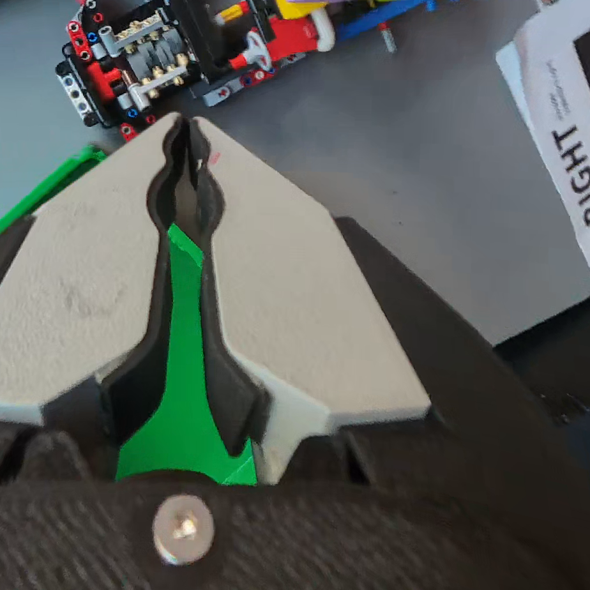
The depth at the spot at pixel column 447, row 466 is 7 centimetres.
From the spot at pixel column 29, row 455 to the spot at pixel column 370, row 382 it is 4 centimetres.
Seen from the camera, the spot at pixel column 340, row 100 lies at a depth of 34 centimetres.
